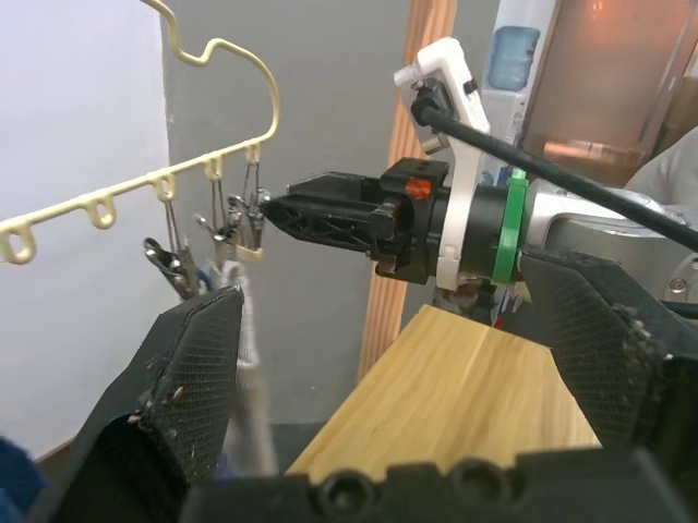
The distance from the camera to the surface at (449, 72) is 181 millimetres.
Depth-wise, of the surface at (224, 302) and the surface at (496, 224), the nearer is the surface at (224, 302).
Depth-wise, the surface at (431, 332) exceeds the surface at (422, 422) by 134 millimetres.
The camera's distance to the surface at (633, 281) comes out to 78 millimetres.
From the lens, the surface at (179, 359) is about 71 millimetres away.
